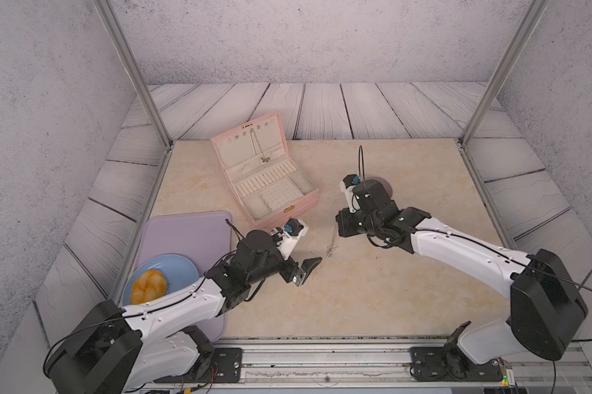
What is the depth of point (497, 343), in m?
0.55
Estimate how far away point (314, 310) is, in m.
0.83
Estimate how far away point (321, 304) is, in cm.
84.7
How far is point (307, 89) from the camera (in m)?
1.10
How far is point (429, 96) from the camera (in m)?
1.12
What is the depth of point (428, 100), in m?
1.14
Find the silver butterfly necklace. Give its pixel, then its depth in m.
(252, 132), 0.978 m
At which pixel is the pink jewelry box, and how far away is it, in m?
(266, 184), 1.018 m
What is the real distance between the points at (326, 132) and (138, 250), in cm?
76.1
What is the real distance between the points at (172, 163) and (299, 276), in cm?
70.6
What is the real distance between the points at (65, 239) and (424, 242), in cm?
78.7
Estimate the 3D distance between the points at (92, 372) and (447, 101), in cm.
119.2
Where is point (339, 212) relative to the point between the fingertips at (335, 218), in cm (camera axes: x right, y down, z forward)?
-0.2, -3.1, -10.3
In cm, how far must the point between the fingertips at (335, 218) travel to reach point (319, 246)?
13.8
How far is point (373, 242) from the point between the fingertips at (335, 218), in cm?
14.7
